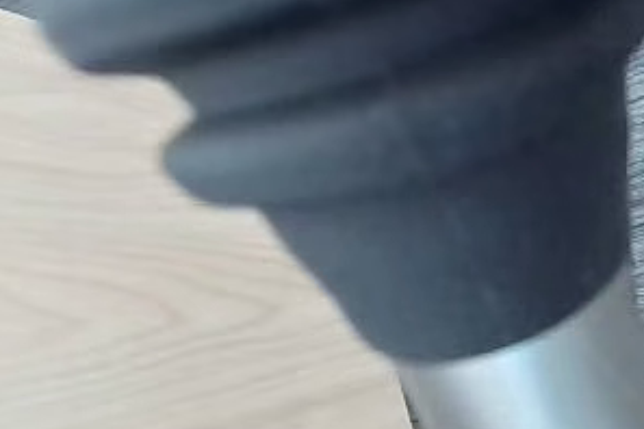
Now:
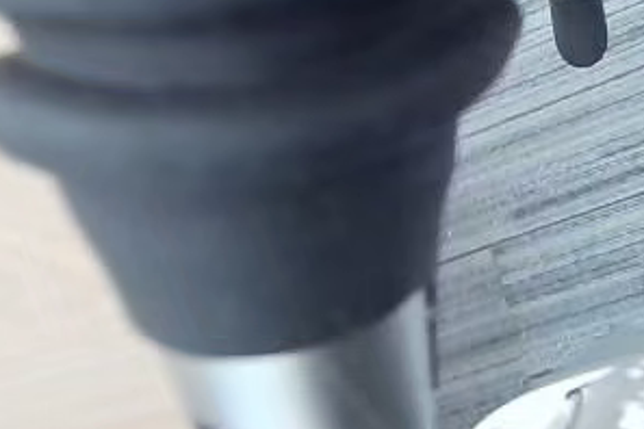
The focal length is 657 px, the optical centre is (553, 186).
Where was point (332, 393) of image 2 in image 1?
on the gripper
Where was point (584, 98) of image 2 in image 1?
hidden
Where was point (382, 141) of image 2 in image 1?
on the gripper
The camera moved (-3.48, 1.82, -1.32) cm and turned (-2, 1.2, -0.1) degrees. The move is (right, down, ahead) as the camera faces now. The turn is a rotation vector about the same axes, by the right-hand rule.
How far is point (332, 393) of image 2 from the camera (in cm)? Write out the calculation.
Same point in image 1: it moves with the camera, so can't triangulate
Depth by eye ≈ 6.3 cm
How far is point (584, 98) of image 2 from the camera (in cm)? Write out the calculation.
Same point in image 1: hidden, so can't triangulate
Depth by eye ≈ 64.1 cm
